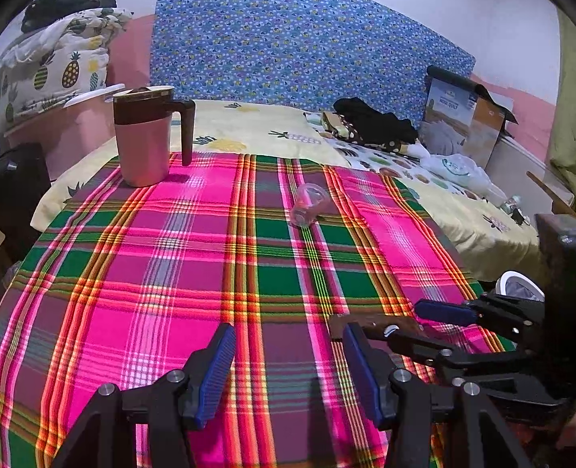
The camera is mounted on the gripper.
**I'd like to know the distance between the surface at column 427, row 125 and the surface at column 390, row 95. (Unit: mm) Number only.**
287

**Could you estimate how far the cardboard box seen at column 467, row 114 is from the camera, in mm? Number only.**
906

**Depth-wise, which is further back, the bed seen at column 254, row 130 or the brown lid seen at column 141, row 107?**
bed

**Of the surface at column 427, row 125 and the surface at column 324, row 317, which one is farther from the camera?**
surface at column 427, row 125

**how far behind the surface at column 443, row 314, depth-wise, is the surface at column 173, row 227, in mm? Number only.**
82

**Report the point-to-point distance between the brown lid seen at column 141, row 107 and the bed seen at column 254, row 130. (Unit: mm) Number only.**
668

